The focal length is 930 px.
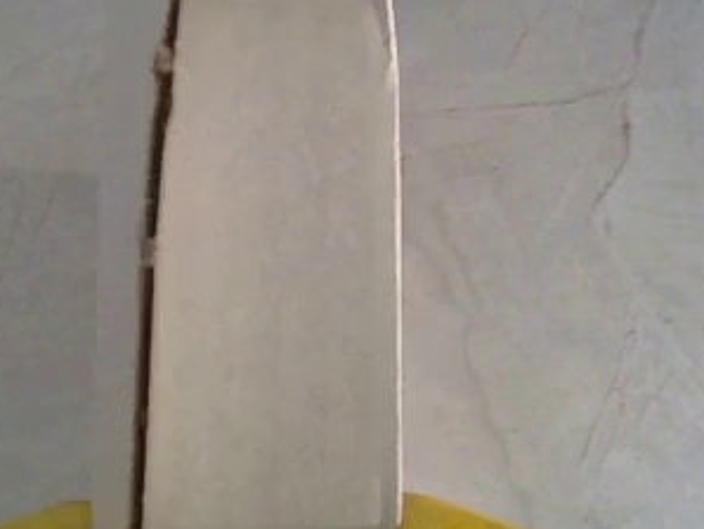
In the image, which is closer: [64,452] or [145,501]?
[145,501]

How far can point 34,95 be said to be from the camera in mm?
210

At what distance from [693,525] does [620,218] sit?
6.8 cm

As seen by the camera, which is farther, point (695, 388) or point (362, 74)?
point (695, 388)

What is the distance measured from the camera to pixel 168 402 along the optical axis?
2.66 inches

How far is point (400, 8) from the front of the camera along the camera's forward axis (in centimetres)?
22.0

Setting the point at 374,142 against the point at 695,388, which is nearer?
the point at 374,142

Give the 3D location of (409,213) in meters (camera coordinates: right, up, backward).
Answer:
(0.013, 0.012, -0.215)

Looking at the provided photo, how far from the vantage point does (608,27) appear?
0.225 metres

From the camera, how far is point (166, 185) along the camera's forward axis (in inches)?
2.67

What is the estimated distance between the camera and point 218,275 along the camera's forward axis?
0.069m

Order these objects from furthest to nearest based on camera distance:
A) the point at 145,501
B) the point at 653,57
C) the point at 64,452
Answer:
the point at 653,57, the point at 64,452, the point at 145,501

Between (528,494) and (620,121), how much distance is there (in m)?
0.087

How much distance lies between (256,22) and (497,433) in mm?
156

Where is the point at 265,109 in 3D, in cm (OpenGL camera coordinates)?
(-0.7, 1.2, -7.1)

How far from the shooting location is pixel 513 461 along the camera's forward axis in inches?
8.32

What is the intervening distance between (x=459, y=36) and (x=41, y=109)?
10.0 centimetres

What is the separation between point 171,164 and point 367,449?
0.027m

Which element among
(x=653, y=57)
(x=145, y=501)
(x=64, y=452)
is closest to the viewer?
(x=145, y=501)

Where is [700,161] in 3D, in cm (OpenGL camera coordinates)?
(7.9, 2.4, -22.3)

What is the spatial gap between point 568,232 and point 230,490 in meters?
0.162

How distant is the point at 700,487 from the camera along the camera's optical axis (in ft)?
0.705

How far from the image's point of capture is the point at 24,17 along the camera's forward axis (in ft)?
0.693
